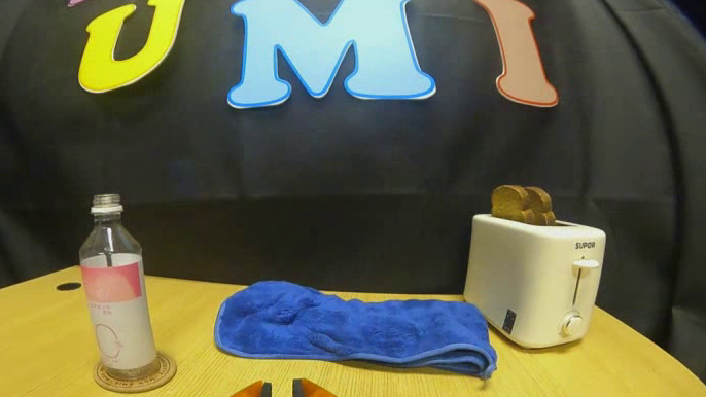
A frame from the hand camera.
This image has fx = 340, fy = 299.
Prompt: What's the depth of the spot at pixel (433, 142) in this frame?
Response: 530 millimetres.

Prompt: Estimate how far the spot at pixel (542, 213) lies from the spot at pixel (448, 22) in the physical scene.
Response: 426 millimetres.

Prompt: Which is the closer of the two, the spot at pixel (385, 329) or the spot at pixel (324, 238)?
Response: The spot at pixel (385, 329).

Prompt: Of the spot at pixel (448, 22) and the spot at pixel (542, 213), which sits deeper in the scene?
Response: The spot at pixel (448, 22).

